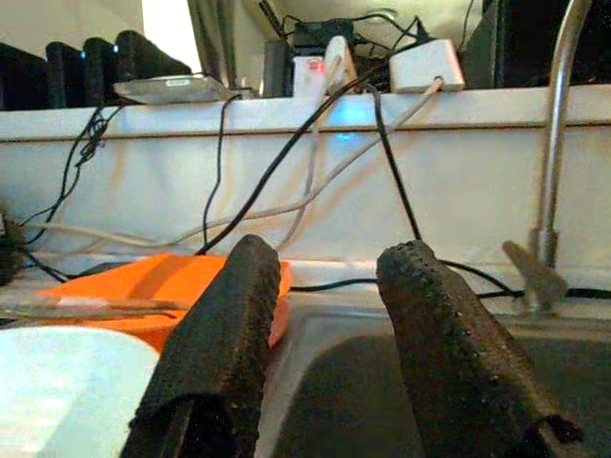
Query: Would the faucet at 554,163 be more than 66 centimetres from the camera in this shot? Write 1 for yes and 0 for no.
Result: 0
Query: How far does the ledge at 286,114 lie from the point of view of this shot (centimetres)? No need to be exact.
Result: 45 centimetres
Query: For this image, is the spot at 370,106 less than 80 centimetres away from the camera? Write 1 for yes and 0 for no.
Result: 1
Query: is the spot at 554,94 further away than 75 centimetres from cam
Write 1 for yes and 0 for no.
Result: 0
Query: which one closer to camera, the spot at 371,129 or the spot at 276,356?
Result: the spot at 276,356
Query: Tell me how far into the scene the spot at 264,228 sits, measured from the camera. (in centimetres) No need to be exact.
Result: 50 centimetres
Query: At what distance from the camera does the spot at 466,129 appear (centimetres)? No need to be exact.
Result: 44 centimetres
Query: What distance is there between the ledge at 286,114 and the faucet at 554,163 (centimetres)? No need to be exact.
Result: 29 centimetres
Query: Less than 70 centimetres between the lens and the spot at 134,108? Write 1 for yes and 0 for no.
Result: 1
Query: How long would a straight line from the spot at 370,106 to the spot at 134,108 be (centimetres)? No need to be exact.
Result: 30 centimetres
